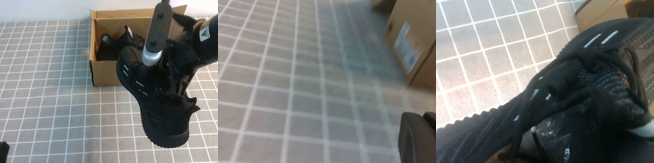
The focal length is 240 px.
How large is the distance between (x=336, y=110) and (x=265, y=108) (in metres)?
0.096

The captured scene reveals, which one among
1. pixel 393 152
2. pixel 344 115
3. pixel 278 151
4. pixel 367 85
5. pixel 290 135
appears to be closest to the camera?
pixel 278 151

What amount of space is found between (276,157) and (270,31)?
28.1 centimetres

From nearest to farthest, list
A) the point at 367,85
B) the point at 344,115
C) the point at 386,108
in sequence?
the point at 344,115 < the point at 386,108 < the point at 367,85

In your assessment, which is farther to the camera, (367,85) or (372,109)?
(367,85)

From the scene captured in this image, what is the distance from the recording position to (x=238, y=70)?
0.342 metres

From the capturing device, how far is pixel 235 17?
46.7cm

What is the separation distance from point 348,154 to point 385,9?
559 mm

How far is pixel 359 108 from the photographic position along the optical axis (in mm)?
350

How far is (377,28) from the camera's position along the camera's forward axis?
62.8 centimetres

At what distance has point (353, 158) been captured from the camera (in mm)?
275

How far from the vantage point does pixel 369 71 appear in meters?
0.441

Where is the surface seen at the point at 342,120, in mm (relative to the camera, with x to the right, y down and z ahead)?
(21, 53, 319)

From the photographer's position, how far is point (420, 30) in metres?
0.438

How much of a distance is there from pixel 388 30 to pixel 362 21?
95 millimetres

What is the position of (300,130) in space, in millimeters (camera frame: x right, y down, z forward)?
(-32, 59, 286)

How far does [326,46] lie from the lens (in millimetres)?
472

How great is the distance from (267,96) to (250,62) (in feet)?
0.266

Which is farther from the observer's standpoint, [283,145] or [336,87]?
[336,87]

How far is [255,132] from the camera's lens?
265 millimetres

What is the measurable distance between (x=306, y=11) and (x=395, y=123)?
0.371 meters

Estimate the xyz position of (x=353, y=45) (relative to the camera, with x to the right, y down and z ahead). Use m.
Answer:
(0.057, -0.079, 0.511)
